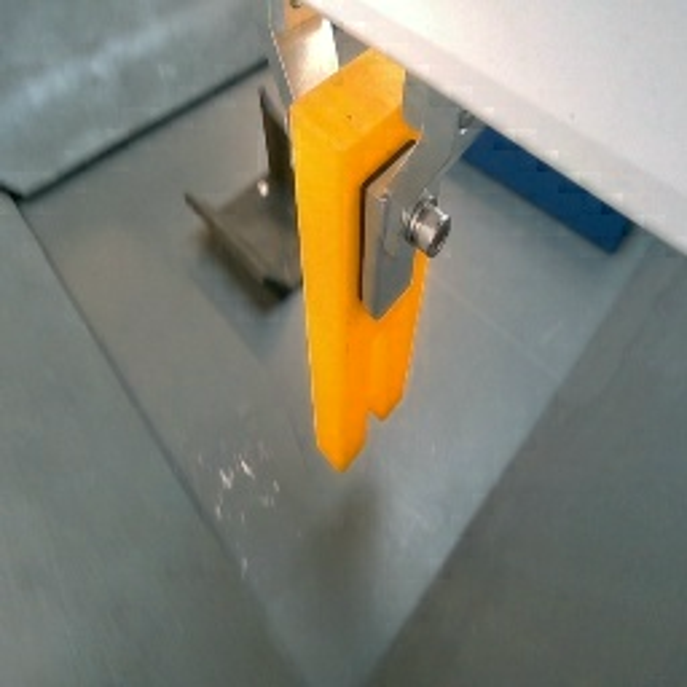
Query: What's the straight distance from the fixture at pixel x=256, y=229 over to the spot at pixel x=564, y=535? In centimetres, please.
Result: 32.0 centimeters
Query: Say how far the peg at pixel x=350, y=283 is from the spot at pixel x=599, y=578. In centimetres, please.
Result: 15.6 centimeters
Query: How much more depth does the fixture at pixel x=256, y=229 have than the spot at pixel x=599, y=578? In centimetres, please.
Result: 22.3 centimeters
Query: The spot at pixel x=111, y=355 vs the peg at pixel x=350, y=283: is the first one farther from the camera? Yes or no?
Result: yes
